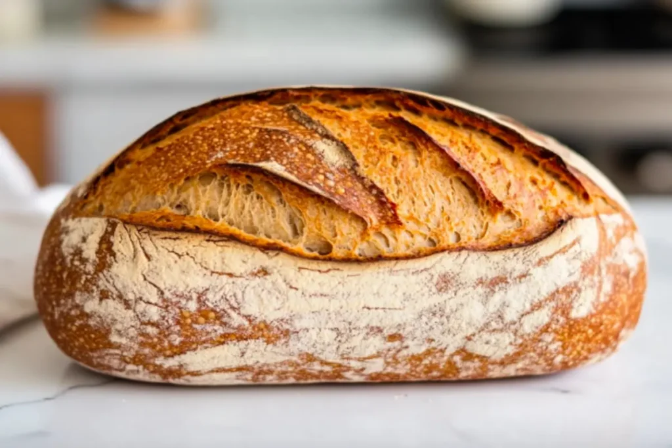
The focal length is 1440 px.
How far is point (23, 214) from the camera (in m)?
0.764
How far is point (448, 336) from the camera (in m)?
0.621
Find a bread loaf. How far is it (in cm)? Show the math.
Position in the image: (340, 247)
Edge pixels: (39, 256), (642, 243)
Span in pixels = sqrt((642 - 39)^2 + (256 - 243)^2) = 603 px
True span ≈ 26.0 cm
Distance from the camera = focal length * true span / span in pixels = 1440 * 26.0 / 603 = 62.1 cm
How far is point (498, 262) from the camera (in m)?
0.618
